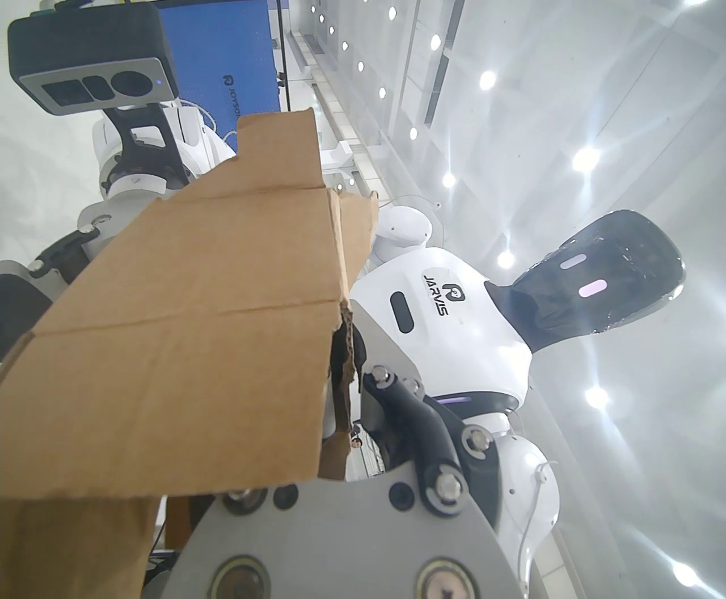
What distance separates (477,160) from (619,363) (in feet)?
11.220

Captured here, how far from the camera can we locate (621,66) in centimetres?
246.8

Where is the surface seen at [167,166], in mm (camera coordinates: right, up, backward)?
(-135, 104, -196)

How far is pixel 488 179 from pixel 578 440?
3918mm

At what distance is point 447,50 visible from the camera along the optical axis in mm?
4071

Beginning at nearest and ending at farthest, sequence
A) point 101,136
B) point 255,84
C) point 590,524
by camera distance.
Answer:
point 101,136 → point 255,84 → point 590,524

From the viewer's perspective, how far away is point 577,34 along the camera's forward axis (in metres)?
2.687

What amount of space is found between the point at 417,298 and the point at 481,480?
13.20 inches

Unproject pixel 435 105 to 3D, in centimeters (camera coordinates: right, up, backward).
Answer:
(157.4, 352.6, -466.0)

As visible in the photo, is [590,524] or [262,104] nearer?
[262,104]

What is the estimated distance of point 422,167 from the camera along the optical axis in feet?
17.244

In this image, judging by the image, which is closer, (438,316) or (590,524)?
(438,316)

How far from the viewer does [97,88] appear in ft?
0.362

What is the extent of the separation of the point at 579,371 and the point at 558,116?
3176 millimetres

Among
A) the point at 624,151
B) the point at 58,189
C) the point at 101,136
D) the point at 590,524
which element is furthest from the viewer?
the point at 590,524

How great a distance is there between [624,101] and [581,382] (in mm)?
3199

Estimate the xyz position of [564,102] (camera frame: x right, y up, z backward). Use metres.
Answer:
(2.645, 2.454, -3.054)

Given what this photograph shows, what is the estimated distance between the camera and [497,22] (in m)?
3.349

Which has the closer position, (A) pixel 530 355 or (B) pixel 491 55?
(A) pixel 530 355

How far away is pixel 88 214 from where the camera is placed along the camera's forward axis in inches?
6.36

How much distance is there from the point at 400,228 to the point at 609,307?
359 mm

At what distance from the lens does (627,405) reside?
2789mm

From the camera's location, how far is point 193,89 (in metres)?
2.362
